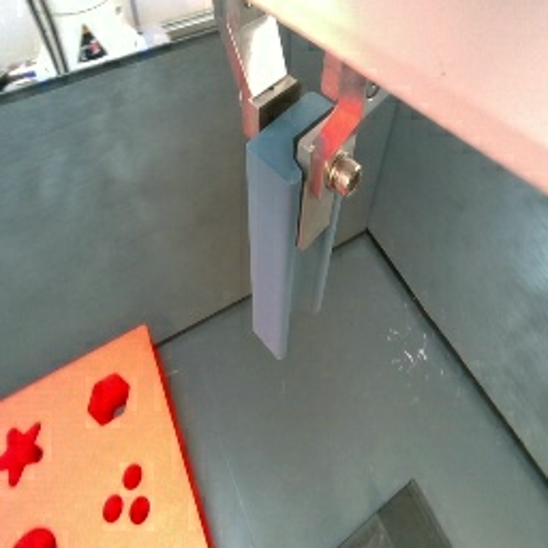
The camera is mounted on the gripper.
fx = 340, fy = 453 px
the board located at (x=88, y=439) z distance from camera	10.7 in
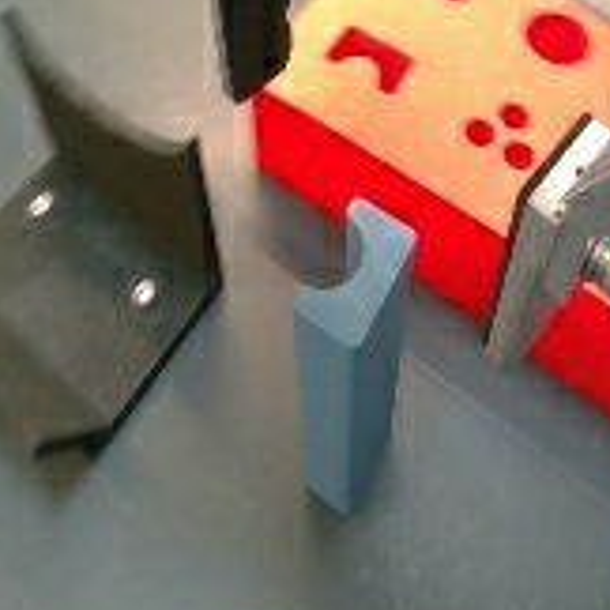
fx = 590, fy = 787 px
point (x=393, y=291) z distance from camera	7.0 in
